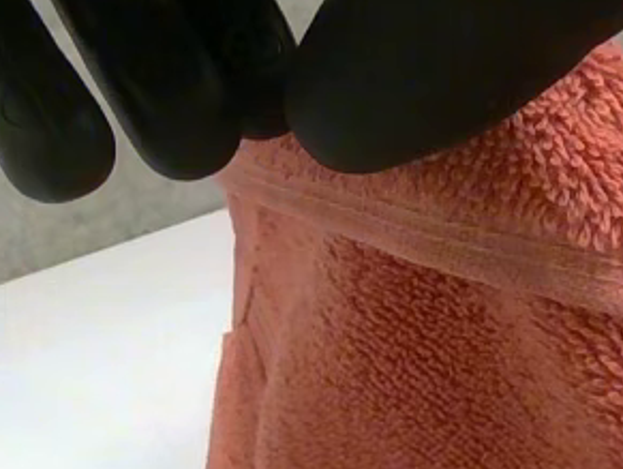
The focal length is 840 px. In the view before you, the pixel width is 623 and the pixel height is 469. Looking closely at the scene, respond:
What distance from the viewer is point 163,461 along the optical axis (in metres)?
0.356

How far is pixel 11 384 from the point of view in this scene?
467 mm

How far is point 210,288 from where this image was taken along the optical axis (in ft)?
1.721

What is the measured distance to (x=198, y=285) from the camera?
0.530 m

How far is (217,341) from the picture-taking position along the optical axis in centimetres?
44.9

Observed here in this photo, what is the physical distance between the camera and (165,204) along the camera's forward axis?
0.667m

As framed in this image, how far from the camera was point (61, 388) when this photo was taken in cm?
44.7

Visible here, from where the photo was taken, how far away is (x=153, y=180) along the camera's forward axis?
65.9 cm

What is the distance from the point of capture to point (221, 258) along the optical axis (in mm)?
570
